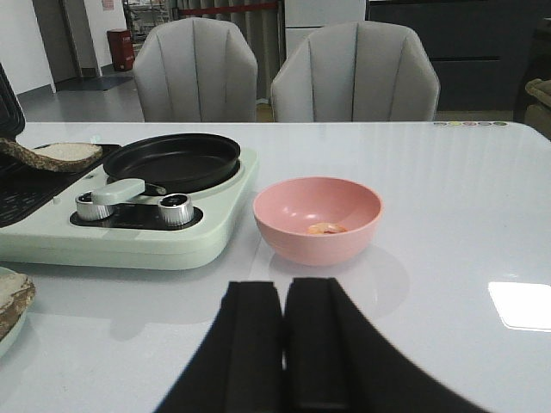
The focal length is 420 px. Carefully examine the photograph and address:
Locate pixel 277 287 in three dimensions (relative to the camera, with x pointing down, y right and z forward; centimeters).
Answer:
(8.7, 0.4, 40.3)

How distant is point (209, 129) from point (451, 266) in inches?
23.36

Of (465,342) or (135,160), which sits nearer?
(465,342)

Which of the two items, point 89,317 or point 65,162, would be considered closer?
point 89,317

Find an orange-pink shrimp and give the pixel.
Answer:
(326, 229)

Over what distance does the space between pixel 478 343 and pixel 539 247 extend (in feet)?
0.577

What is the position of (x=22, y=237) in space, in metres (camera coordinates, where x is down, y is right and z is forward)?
(0.038, -0.236, 0.403)

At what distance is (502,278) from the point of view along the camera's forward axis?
0.403 m

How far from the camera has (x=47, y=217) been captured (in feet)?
1.407

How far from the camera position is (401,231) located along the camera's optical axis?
0.487 m

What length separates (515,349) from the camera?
0.325 m

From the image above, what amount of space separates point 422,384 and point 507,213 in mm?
509

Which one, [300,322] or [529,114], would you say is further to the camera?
[529,114]

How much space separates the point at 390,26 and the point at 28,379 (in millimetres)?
1256

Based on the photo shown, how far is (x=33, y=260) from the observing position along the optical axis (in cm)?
41.9

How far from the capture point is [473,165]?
2.134ft

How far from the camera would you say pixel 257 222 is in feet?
1.344

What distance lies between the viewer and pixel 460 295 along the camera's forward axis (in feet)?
1.261
